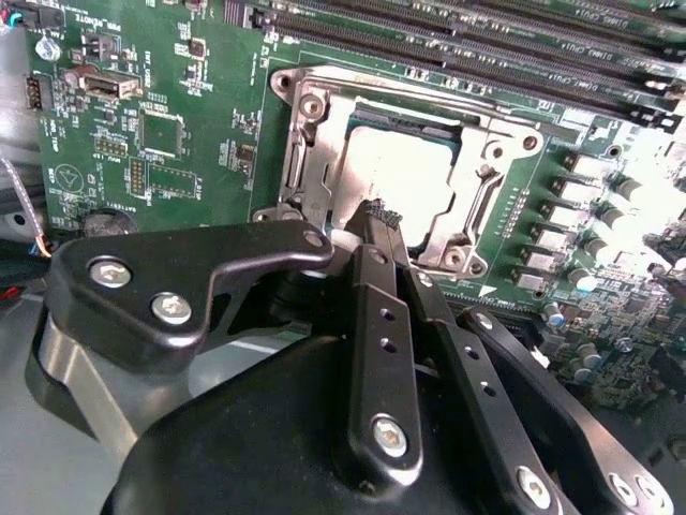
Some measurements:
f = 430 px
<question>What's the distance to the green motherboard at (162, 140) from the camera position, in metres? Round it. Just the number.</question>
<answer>0.17</answer>
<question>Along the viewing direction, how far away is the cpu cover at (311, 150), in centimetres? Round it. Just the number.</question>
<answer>16</answer>
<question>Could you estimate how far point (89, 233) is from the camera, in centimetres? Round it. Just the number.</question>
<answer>18</answer>
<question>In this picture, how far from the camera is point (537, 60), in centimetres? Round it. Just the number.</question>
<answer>14</answer>
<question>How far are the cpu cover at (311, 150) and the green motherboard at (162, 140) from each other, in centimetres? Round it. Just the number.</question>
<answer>6</answer>
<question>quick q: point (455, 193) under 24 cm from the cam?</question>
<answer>yep</answer>
